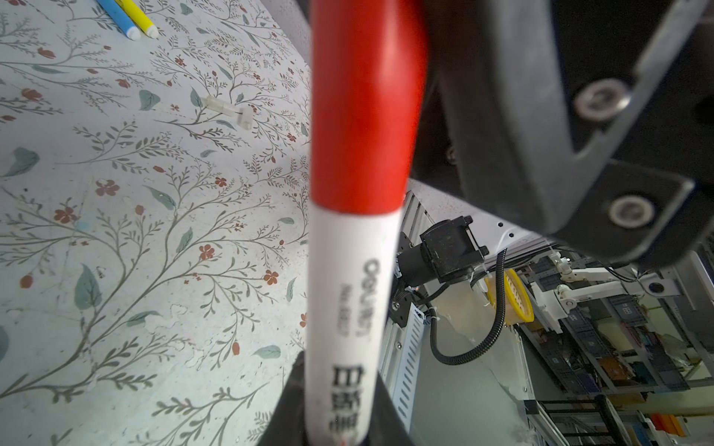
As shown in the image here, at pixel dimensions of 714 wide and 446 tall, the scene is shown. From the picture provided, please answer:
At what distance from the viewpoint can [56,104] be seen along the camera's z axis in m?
0.222

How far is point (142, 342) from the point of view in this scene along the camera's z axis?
0.191 metres

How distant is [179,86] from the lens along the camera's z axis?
0.325 m

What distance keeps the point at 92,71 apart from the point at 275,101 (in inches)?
10.00

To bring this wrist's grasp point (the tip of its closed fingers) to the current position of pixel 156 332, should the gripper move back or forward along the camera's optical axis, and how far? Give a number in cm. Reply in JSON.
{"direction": "forward", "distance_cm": 10.6}

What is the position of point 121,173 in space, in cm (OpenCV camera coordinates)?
(-20.0, -4.1, 23.4)

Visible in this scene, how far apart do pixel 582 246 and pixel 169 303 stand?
0.260 m

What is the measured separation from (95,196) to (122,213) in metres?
0.023

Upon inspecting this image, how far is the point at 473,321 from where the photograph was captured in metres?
0.606

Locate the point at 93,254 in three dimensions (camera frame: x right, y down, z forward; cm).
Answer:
(-18.8, 2.5, 19.4)

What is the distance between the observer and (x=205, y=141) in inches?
12.38

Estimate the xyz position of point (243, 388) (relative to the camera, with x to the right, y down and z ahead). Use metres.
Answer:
(-0.082, 0.140, 0.223)

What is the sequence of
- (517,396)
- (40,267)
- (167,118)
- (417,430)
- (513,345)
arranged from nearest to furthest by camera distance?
(40,267) < (167,118) < (417,430) < (517,396) < (513,345)

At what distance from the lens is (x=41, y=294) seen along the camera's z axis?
0.549 feet

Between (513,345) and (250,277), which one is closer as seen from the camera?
(250,277)

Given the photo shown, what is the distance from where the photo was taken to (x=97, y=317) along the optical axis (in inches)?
7.12

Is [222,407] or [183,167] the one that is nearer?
[222,407]

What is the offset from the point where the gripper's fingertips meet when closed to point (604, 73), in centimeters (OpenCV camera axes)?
(5.6, -7.9, -4.3)

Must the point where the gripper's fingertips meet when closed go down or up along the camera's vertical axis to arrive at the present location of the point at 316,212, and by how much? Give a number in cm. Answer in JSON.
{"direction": "up", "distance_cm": 5.2}

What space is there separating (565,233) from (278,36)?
2.290ft

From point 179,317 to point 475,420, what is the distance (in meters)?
0.508

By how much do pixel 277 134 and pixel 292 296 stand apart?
25.7 cm

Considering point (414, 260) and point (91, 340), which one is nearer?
point (91, 340)

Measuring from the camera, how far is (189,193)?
0.269 m

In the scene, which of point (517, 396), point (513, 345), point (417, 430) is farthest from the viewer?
point (513, 345)

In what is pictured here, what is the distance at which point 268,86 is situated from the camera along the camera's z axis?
0.466 meters

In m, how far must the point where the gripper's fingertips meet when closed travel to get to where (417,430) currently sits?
0.344
